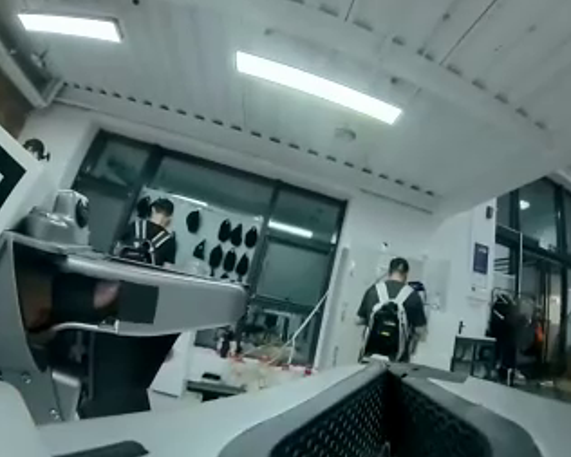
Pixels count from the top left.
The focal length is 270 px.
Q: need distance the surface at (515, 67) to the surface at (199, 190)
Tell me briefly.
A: ~3.52 metres
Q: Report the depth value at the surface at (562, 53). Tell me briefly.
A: About 0.94 metres from the camera.
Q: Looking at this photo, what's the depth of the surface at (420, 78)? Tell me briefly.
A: That's 1.53 metres.
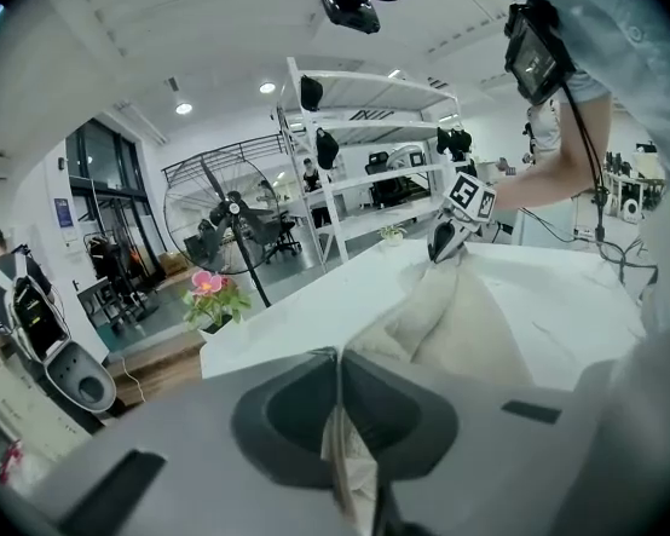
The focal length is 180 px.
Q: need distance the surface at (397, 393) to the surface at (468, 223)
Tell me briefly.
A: ~0.38 metres
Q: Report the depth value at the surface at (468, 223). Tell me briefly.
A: About 0.32 metres from the camera.
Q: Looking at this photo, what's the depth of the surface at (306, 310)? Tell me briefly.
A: That's 0.40 metres.
